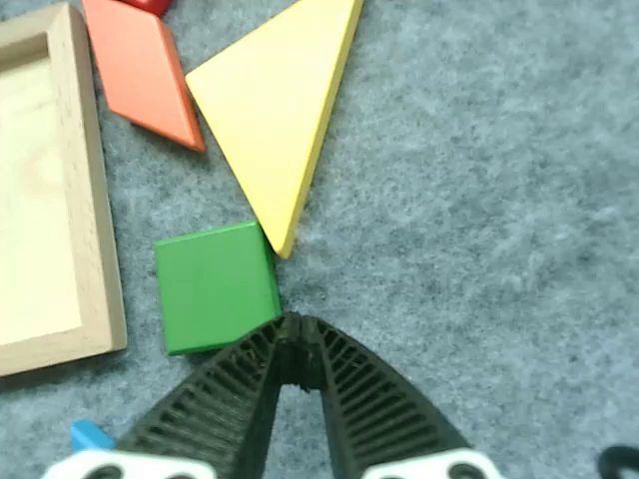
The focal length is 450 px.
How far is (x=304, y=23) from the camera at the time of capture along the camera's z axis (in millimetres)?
144

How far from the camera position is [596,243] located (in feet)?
0.400

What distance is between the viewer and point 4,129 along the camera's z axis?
0.510ft

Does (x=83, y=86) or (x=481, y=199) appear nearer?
(x=481, y=199)

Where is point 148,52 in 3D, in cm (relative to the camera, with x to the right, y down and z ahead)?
(-6.1, -6.2, 15.0)

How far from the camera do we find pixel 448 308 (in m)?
0.126

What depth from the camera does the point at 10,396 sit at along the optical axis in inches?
5.71

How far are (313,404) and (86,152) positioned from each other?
4.28 inches

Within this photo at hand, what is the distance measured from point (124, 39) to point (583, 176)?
0.151 metres

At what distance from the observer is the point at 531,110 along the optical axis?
130 mm

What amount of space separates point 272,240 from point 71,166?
72mm

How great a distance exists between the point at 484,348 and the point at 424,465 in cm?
5.6

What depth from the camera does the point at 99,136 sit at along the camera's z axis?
0.154 m

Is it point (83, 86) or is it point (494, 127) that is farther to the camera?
point (83, 86)

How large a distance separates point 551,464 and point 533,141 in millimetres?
87

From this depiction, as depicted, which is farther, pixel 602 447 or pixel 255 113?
pixel 255 113

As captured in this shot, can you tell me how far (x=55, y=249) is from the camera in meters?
0.144

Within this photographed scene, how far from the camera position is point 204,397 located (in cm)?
9.0

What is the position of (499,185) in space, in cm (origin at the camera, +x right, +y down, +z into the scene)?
(4.8, -1.6, 12.8)

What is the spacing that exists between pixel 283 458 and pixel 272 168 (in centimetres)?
8.5

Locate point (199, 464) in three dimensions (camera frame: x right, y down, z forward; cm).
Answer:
(-2.1, 3.6, 7.3)
